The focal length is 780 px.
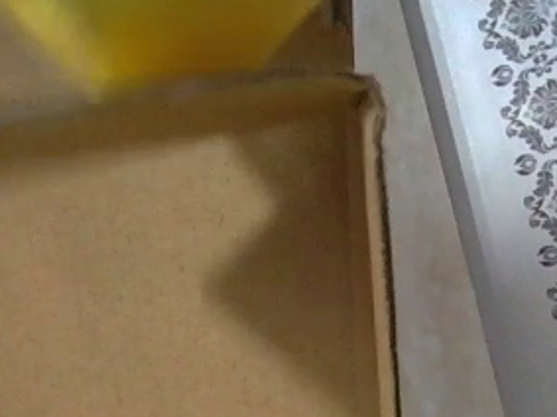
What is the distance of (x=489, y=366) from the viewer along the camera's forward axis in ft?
1.523

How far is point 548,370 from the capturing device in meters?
0.467

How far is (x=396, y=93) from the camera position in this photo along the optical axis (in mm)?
480

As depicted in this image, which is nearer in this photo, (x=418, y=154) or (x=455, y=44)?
(x=418, y=154)

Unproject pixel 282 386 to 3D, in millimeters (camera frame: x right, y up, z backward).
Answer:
(1, -29, -125)

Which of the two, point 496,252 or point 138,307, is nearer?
point 138,307

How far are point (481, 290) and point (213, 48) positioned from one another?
439mm

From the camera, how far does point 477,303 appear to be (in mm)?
485

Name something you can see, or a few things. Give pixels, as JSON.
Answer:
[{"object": "raised side wall", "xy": [386, 382]}]

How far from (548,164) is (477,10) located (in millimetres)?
113

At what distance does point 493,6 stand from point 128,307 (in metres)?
0.408

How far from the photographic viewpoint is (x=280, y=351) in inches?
4.88

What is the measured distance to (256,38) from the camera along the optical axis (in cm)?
7.8

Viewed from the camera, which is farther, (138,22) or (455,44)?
(455,44)

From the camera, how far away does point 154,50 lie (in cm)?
6.7

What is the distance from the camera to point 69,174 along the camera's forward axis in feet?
0.523

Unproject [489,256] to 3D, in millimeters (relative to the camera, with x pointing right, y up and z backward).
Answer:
(138, -31, -493)
